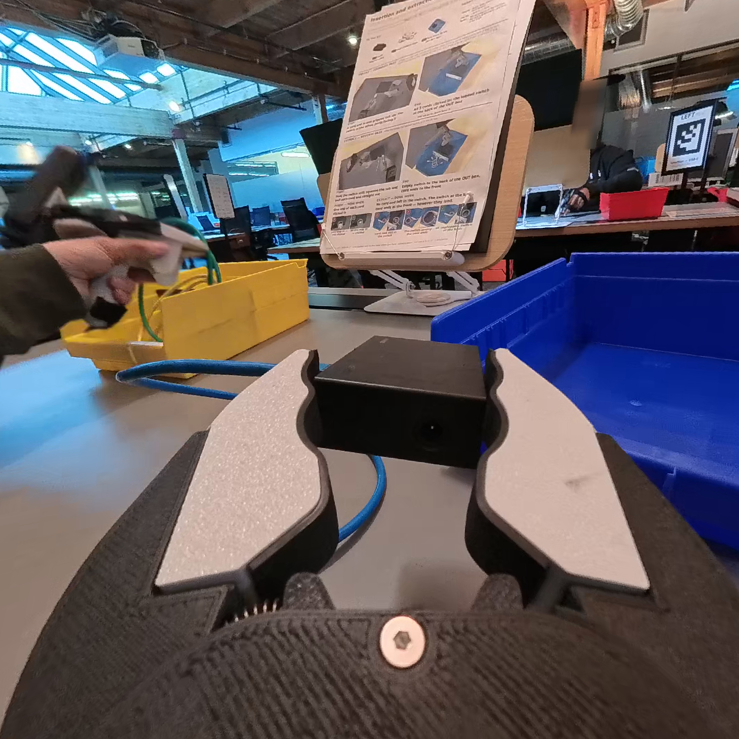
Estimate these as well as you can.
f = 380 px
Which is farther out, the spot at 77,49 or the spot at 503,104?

the spot at 77,49

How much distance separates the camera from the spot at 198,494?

0.078 m

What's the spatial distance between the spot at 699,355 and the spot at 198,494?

0.468 m

